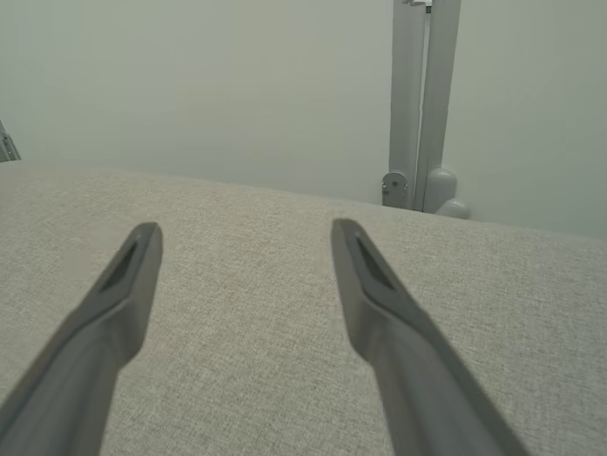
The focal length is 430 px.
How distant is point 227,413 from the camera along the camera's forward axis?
216 millimetres

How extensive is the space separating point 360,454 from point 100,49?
2.570 feet

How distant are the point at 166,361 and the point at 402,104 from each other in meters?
0.486

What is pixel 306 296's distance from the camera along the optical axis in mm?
280

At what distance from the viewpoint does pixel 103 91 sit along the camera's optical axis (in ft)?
2.565

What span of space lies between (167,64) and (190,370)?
605 millimetres

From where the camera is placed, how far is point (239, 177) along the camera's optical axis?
77.9 cm

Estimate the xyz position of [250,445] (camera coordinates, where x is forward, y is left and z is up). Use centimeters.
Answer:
(20.3, 2.5, -10.1)

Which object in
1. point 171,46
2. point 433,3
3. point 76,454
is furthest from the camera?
point 171,46

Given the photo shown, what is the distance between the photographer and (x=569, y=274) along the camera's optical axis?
297 millimetres

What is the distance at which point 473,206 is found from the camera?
0.667 meters

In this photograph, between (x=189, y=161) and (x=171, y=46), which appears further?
(x=189, y=161)

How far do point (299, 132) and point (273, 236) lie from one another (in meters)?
0.378

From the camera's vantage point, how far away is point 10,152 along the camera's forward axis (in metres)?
1.021

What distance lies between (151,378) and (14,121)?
1016 mm

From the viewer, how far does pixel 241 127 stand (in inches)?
28.13

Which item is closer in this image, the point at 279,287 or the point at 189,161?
the point at 279,287

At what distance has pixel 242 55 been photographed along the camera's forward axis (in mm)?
637

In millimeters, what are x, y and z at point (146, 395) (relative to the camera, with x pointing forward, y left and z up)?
(224, 83, -90)

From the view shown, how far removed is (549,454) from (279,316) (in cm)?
14.0

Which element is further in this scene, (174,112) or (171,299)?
(174,112)

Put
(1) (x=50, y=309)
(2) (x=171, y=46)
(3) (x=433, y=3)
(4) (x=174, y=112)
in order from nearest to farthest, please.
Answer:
(1) (x=50, y=309) → (3) (x=433, y=3) → (2) (x=171, y=46) → (4) (x=174, y=112)

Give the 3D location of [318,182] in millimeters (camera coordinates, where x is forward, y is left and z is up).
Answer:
(724, -23, 75)
